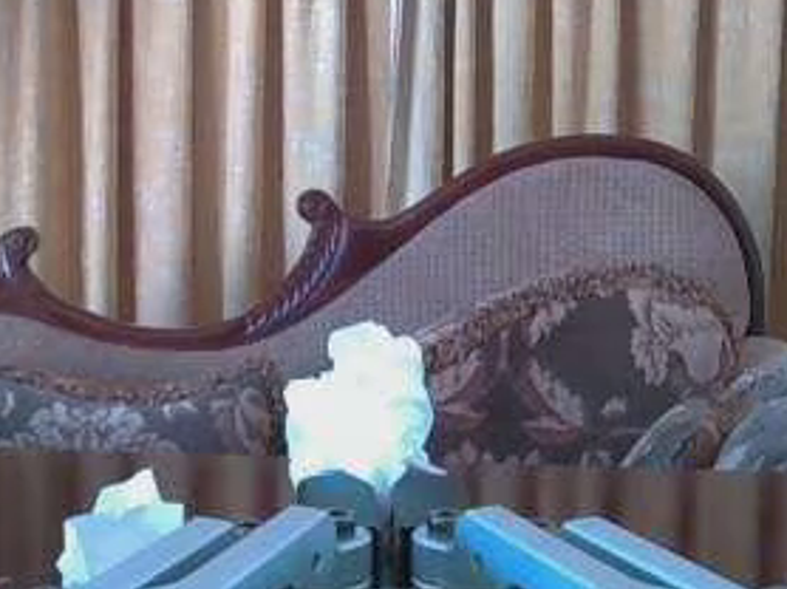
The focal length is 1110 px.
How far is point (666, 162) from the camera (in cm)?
200.9
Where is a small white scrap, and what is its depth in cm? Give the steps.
Pixel: (128, 516)
Edges: (57, 558), (159, 496)
Apparent size = √((159 - 57)² + (558 - 496)²) = 119 px
Physical size ≈ 6.6 cm
Distance from the camera = focal length · physical size / apparent size = 1110 · 6.6 / 119 = 61.6 cm
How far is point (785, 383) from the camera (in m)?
1.664
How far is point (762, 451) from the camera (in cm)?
126.9
